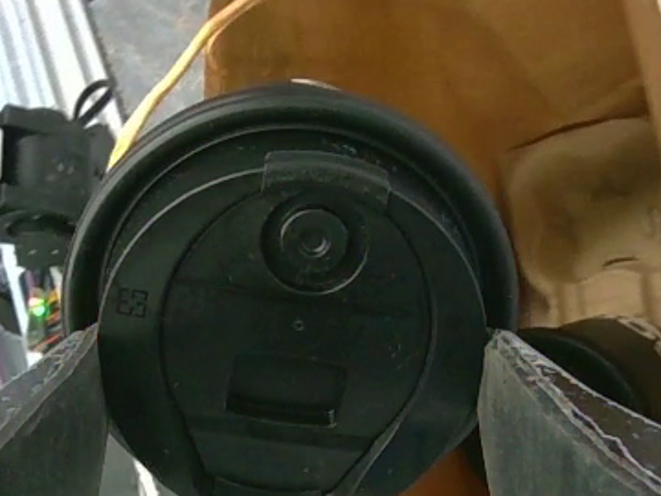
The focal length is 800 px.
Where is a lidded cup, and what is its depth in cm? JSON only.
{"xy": [292, 304], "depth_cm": 14.1}
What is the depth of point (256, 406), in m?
0.15
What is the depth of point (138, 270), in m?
0.14
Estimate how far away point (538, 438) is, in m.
0.11
